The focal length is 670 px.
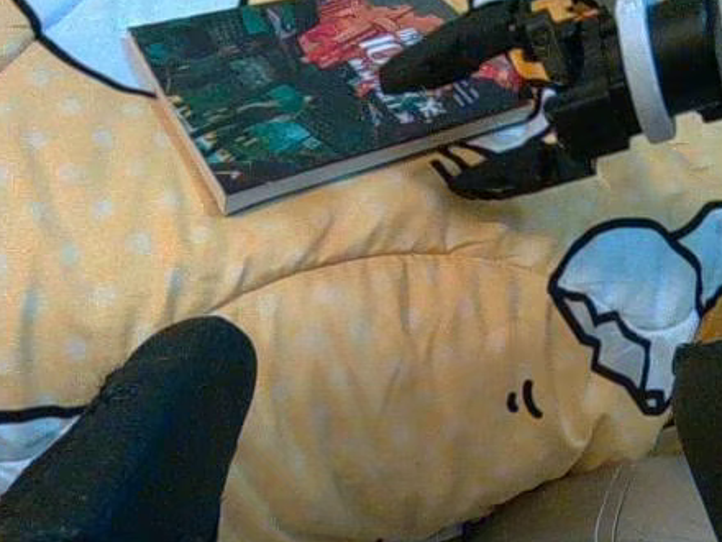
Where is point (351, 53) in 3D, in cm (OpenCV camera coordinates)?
(-0.5, -12.9, 40.8)

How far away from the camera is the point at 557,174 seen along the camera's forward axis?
0.32 meters

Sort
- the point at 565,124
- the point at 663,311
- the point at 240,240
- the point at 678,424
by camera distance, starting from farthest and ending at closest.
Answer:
the point at 663,311 → the point at 240,240 → the point at 565,124 → the point at 678,424

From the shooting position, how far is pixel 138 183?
1.085 ft

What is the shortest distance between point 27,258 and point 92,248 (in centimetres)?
2.7

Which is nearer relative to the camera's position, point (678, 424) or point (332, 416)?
point (678, 424)

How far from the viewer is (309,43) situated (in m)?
0.41

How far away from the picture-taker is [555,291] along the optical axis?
36.5 cm

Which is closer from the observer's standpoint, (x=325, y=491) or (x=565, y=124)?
(x=565, y=124)

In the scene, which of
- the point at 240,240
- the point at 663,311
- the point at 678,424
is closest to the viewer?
the point at 678,424

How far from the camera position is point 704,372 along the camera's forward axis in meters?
0.09

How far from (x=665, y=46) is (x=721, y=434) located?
0.680 ft

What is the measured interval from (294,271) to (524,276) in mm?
124

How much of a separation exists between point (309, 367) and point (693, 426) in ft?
0.80

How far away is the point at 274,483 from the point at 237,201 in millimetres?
143

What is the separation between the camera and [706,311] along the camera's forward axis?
1.290 ft

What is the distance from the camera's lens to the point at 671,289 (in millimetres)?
384

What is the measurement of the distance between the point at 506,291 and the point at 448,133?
0.318ft

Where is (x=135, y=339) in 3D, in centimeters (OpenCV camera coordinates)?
(-10.0, 3.1, 30.4)

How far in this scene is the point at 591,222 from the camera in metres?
0.38

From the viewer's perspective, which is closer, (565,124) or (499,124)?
(565,124)

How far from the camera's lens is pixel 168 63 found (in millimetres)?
377

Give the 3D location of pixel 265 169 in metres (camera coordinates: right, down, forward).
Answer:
(-0.047, -0.049, 0.340)
